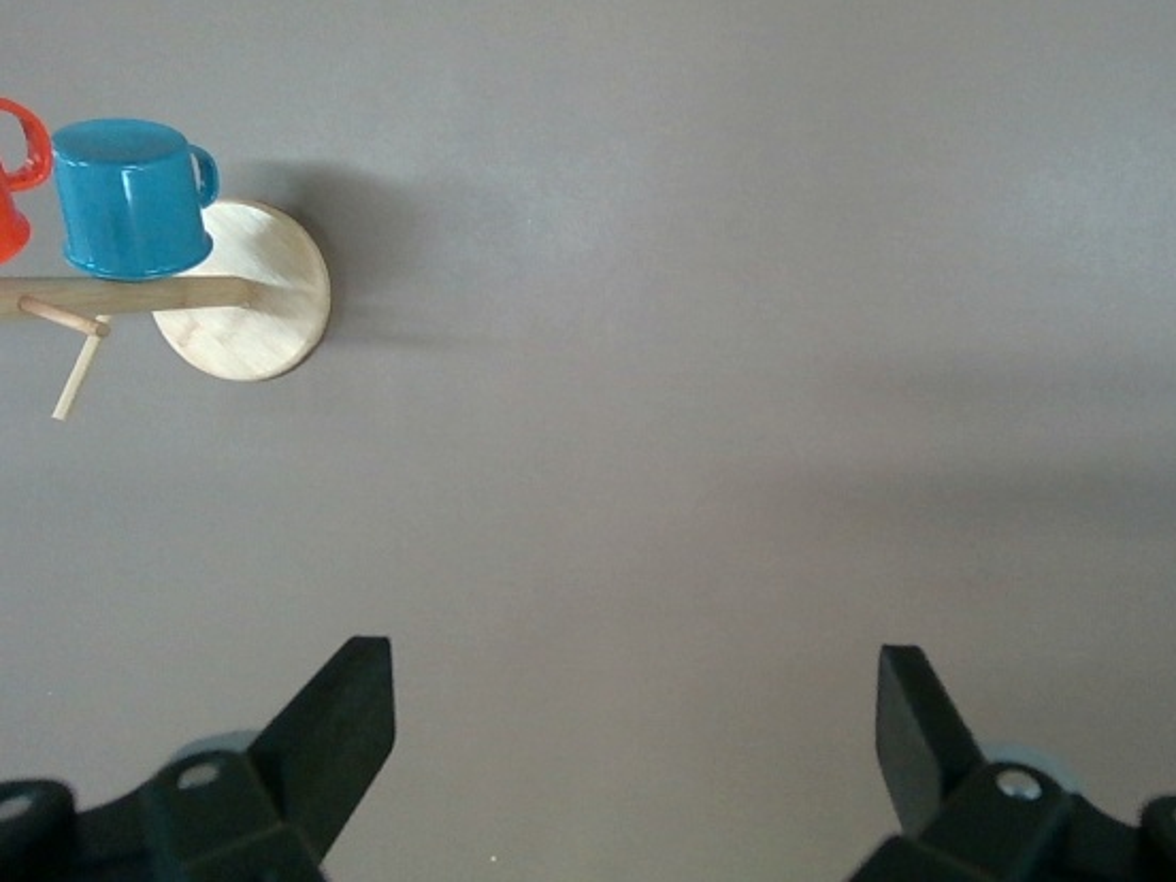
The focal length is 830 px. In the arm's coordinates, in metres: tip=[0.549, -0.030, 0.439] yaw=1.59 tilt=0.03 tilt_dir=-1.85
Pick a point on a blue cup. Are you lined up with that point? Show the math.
Blue cup: pixel (135, 184)
Going straight down, the gripper lands at: (692, 415)
Gap right in the picture ≈ -0.292 m
Gap up in the picture ≈ 0.152 m
Picture right, in the arm's axes = (cos(yaw), sin(yaw)) = (cos(1.59), sin(1.59)) = (-0.019, 1.000)
Picture up, in the arm's axes = (-sin(yaw), cos(yaw)) = (-1.000, -0.019)
Move = gap right × picture right + gap up × picture up = -0.292 × (-0.019, 1.000) + 0.152 × (-1.000, -0.019) = (-0.146, -0.295) m
New position = tip + move = (0.549, -0.030) + (-0.146, -0.295) = (0.403, -0.325) m
Length of the move = √((-0.146)² + (-0.295)²) = 0.329 m
Lined up (within 0.02 m)? 0.329 ≥ 0.02, so no
